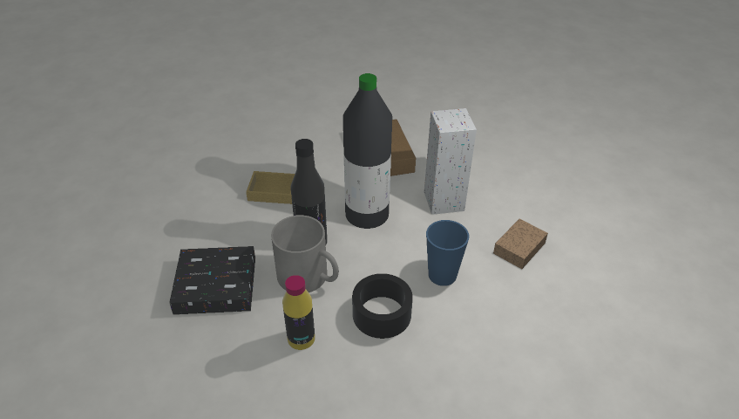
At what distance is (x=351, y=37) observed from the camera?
1.83 meters

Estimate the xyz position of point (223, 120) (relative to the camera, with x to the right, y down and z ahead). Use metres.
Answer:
(-0.350, -0.214, 1.513)

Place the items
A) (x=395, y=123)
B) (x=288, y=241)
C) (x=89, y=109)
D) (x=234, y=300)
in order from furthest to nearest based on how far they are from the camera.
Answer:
(x=89, y=109) → (x=395, y=123) → (x=288, y=241) → (x=234, y=300)

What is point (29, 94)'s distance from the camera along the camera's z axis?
62.59 inches

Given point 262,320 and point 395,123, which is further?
point 395,123

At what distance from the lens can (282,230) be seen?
111.7 cm

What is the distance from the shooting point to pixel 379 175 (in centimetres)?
115.9

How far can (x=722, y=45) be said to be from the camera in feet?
5.91

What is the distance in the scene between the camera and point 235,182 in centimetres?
134.2

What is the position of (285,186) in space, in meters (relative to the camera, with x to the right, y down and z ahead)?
(-0.177, -0.049, 1.330)

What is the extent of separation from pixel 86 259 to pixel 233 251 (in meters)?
0.28

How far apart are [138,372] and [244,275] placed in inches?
9.04

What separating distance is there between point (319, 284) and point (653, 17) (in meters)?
1.45

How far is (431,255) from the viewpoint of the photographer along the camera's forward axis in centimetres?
108.7

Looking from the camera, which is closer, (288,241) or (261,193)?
(288,241)

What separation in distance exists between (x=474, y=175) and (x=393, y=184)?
0.586 feet

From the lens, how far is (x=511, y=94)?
1604 millimetres

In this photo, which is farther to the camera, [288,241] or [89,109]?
[89,109]

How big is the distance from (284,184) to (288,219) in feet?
0.78

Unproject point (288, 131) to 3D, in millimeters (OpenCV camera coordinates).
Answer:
(-191, -183, 1481)

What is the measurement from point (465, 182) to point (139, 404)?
2.275 ft

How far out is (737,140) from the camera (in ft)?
4.81

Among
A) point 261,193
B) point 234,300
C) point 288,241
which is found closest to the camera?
point 234,300
